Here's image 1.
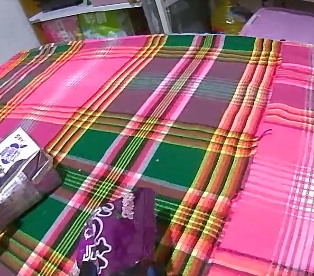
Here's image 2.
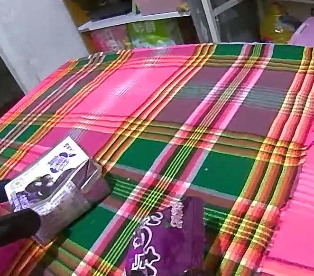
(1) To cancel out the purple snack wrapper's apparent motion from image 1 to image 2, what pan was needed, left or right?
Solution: Right.
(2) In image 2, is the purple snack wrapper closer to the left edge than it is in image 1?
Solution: No.
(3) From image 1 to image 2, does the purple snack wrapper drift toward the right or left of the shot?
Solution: Right.
